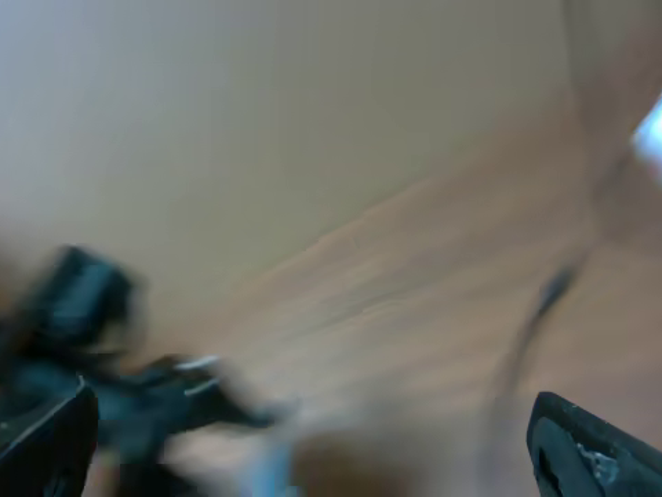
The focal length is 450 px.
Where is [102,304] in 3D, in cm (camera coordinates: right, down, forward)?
(-17.2, 4.2, 32.9)

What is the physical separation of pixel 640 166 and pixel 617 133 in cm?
5.9

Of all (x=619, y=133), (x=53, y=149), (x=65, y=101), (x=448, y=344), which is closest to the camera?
(x=448, y=344)

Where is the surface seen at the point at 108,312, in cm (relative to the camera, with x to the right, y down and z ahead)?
(-16.9, 4.9, 33.3)

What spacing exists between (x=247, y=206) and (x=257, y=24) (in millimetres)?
281

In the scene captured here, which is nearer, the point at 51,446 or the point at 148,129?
the point at 51,446

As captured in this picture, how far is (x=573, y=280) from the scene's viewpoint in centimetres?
30.7

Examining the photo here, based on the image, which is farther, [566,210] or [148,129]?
[148,129]

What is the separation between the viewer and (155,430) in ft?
0.913

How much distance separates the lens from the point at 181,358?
823mm

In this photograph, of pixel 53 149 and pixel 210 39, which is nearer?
pixel 210 39

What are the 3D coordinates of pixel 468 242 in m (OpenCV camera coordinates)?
(0.128, -0.006, 0.425)

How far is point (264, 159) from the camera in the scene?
0.671 m

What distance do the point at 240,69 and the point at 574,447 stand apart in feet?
1.979

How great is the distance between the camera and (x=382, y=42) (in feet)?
1.764

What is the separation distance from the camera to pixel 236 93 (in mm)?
612

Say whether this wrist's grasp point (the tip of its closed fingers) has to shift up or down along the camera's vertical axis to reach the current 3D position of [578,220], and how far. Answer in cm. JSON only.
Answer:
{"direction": "up", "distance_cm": 5.6}

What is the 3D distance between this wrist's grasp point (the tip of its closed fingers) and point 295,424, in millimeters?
354

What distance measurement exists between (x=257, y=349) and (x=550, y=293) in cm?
39.9

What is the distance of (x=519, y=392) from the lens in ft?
0.913

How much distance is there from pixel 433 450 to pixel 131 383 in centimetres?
20.7

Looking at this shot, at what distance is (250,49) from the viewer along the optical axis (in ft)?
1.874

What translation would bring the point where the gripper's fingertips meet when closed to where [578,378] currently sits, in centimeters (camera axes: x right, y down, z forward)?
(14.4, 3.9, 16.2)

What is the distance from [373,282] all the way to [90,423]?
427 millimetres

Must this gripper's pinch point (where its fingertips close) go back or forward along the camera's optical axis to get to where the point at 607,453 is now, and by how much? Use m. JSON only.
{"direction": "back", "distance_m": 0.023}

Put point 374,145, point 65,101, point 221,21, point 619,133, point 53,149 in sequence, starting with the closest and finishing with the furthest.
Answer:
point 619,133 → point 221,21 → point 374,145 → point 65,101 → point 53,149

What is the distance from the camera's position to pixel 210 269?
843 mm
